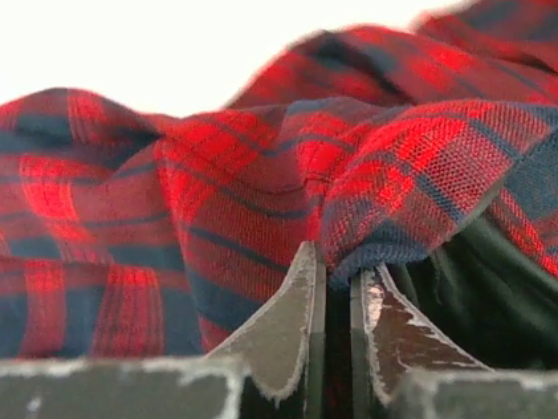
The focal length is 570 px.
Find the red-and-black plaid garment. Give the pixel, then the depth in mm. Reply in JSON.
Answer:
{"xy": [468, 169], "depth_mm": 122}

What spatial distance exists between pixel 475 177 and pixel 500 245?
0.037 metres

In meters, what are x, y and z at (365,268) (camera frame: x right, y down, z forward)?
(0.018, 0.012, 0.117)

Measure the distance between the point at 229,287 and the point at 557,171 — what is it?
4.54 inches

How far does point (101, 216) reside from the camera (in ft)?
0.823

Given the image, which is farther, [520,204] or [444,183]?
[520,204]

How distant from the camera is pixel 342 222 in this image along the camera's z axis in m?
0.124

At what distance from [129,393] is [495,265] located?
5.38 inches

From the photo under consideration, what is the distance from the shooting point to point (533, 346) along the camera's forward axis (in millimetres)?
161

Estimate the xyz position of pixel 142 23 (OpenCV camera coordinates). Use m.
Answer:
(-0.098, -0.136, 0.427)

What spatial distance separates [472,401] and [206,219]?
0.179 metres

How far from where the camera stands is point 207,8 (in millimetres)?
441

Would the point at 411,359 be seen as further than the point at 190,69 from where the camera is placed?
No

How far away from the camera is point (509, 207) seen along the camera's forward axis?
0.148 metres

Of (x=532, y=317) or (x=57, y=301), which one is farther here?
(x=57, y=301)

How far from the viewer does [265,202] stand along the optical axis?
0.201m

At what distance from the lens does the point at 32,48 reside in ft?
1.331

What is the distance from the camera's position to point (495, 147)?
12.3 centimetres
